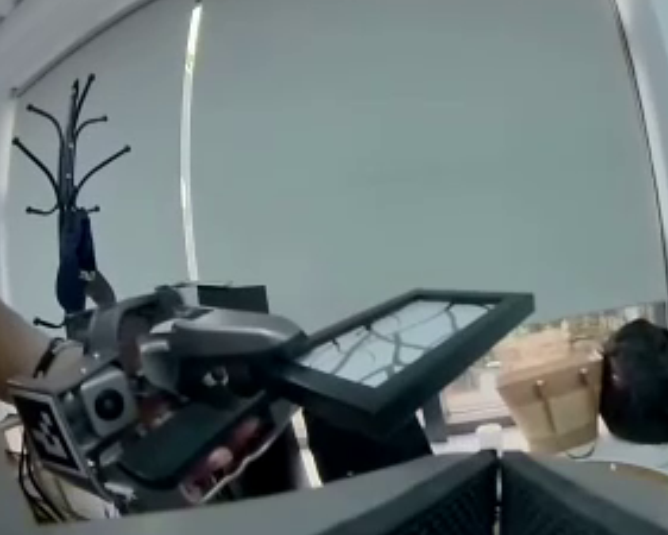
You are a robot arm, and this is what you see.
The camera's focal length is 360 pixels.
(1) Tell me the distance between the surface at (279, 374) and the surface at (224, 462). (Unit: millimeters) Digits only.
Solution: 62
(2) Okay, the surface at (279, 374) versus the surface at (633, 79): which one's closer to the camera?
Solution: surface at (279, 374)
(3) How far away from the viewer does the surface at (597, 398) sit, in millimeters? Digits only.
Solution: 787
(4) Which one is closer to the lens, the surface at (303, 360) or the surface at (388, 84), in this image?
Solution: surface at (303, 360)
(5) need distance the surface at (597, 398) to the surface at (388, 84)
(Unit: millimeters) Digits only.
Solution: 1220
